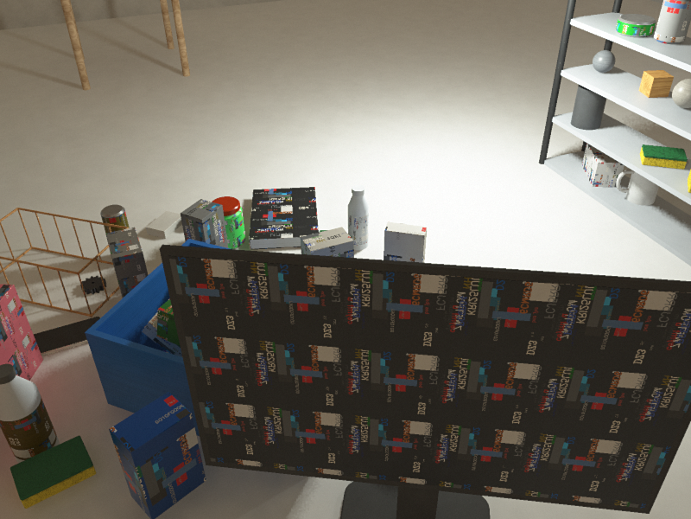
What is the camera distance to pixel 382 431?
2.609 feet

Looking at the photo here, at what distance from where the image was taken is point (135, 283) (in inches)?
50.57

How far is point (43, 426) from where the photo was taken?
102.1 centimetres

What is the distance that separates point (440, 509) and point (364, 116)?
1.516 m

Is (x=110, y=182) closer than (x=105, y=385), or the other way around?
(x=105, y=385)

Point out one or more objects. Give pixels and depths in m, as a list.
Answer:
- sponge [52, 471]: 0.998 m
- box [205, 223]: 1.412 m
- book [282, 217]: 1.606 m

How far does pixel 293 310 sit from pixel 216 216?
79.2 centimetres

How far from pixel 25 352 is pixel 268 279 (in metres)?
0.724

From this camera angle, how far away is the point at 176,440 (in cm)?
92.3

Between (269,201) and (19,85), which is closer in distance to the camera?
(269,201)

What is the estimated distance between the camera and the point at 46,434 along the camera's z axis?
1030 mm

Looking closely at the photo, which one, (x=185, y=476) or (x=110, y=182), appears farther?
(x=110, y=182)

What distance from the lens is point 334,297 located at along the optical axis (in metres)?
0.683

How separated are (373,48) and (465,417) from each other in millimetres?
2344

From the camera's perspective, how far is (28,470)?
1.001 metres

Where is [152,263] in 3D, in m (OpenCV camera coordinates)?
(-0.453, 0.009, 1.500)

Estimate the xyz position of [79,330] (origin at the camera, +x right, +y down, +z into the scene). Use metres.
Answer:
(-0.540, 0.144, 1.296)

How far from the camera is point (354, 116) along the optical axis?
7.220 ft
